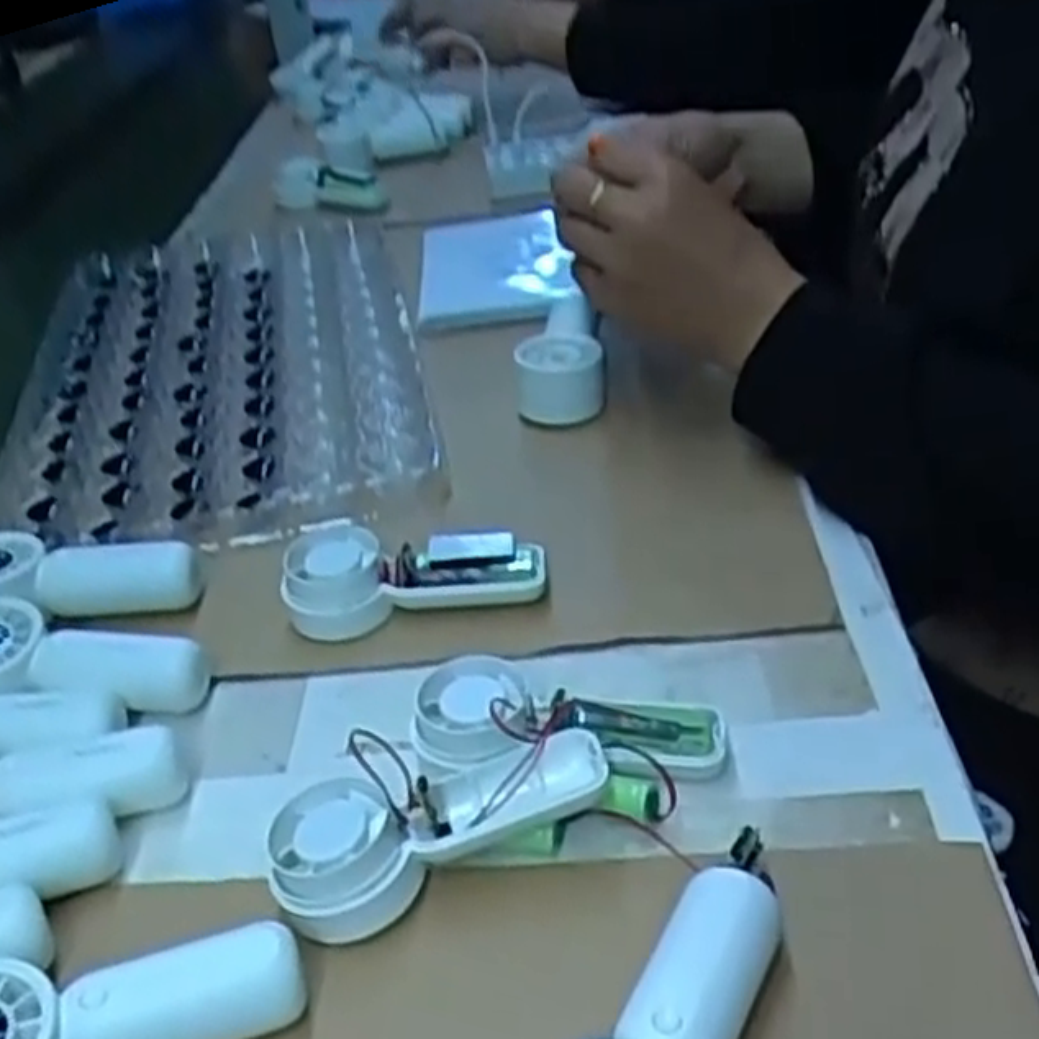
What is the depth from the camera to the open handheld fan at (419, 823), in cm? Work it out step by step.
Edge pixels: (284, 915), (593, 733)
Physical size across the view ≈ 11.8 cm
Size in pixels = √((593 − 284)² + (915 − 733)²) = 359 px
Focal length ≈ 1190 px
Distance = focal length × physical size ÷ size in pixels = 1190 × 11.8 ÷ 359 = 39.1 cm
